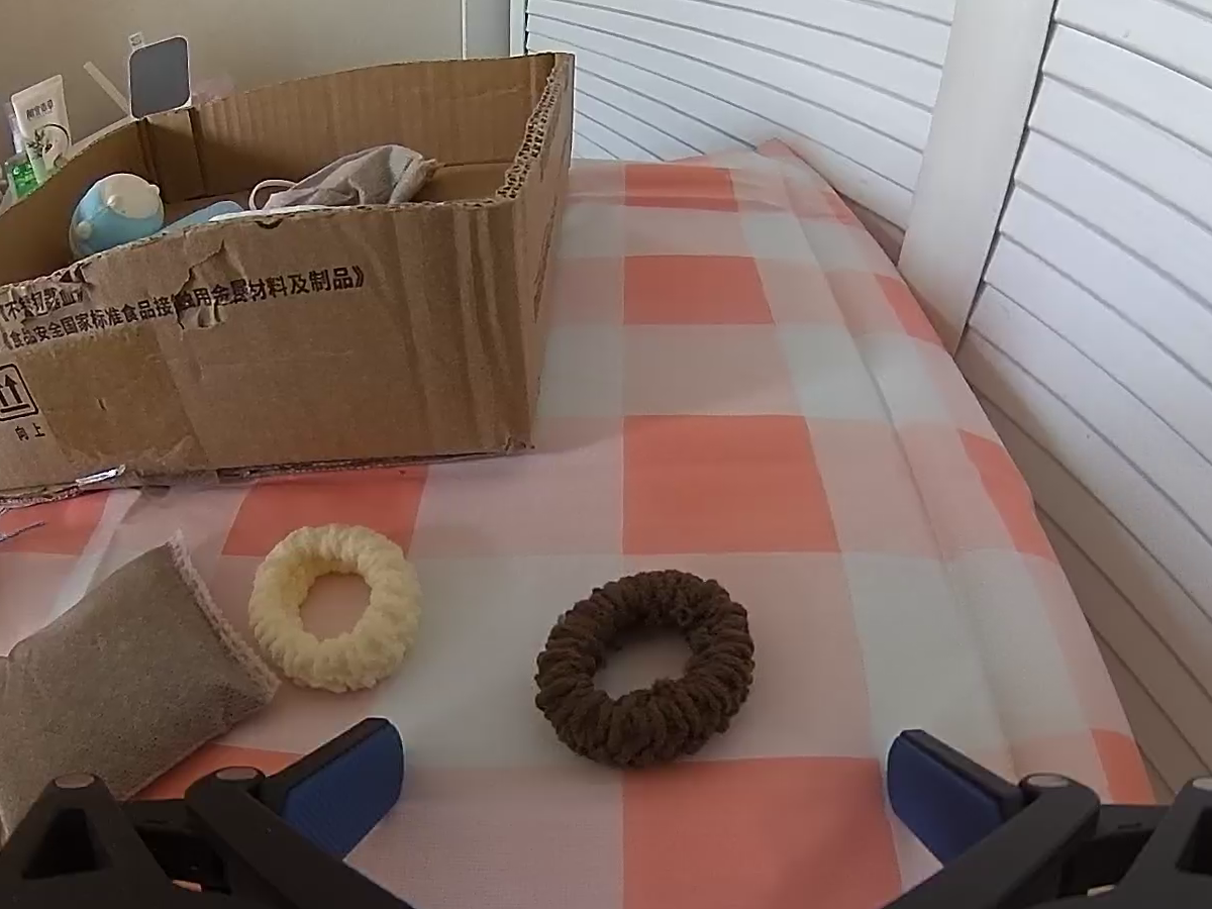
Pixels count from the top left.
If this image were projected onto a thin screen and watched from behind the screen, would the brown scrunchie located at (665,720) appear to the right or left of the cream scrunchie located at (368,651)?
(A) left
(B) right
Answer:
(A)
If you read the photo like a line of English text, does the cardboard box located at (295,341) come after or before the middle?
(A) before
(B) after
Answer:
(A)
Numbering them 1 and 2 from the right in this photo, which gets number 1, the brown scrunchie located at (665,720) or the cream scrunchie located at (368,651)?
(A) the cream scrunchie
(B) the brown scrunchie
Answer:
(B)
